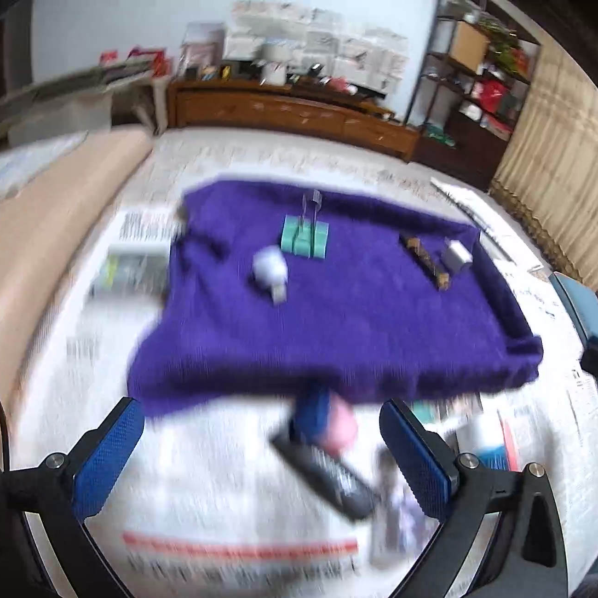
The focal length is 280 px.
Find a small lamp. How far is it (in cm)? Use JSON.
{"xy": [270, 272], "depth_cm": 20.4}
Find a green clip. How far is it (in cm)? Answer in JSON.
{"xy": [305, 236], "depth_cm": 24.5}
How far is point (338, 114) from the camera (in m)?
1.533
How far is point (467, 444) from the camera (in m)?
0.142
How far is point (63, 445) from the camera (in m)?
0.133
